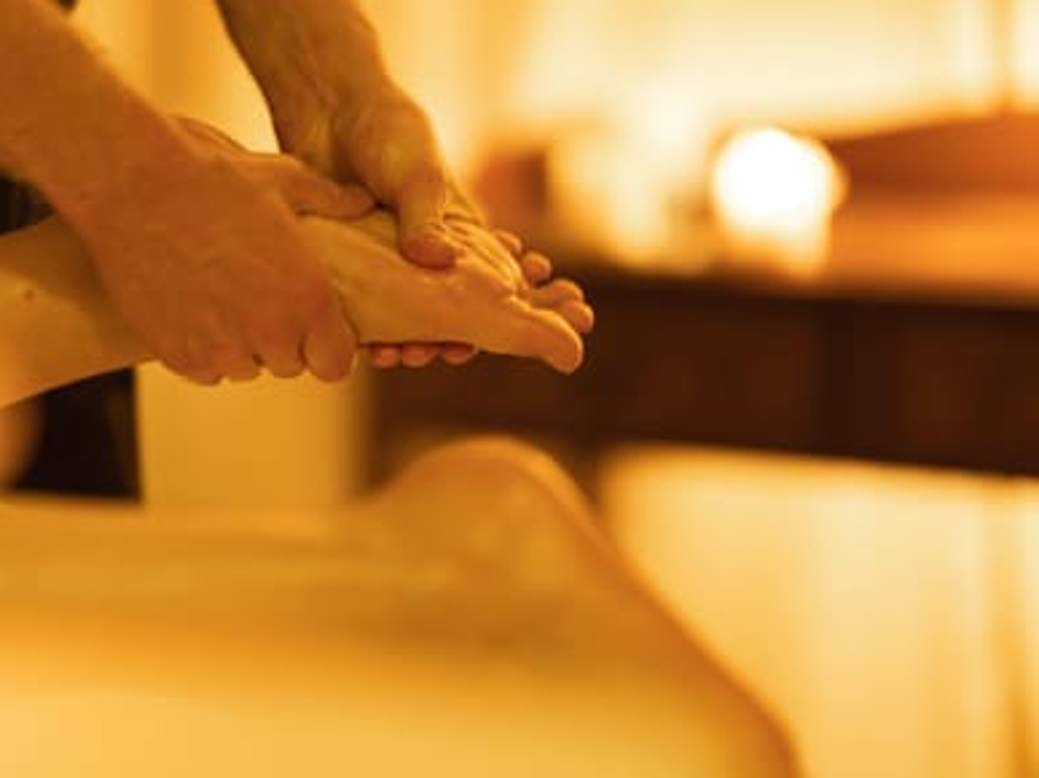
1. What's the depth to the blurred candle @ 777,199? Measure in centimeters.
234.5
